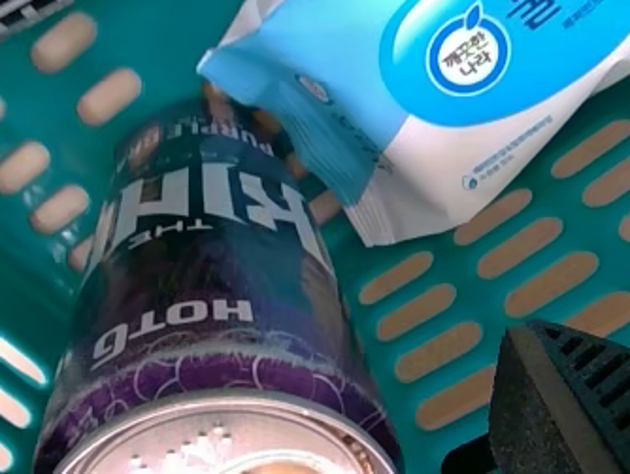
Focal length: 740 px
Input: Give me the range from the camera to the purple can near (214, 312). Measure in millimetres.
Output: It's 108 millimetres away.
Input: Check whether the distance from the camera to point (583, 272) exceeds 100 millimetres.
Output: yes
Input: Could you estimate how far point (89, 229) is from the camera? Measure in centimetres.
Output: I'd estimate 24.0 centimetres.
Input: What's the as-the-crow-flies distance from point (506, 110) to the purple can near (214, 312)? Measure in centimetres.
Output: It's about 11.2 centimetres.
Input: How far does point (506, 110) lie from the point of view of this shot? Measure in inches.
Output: I'd estimate 7.5 inches.
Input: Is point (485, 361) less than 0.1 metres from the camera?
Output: no
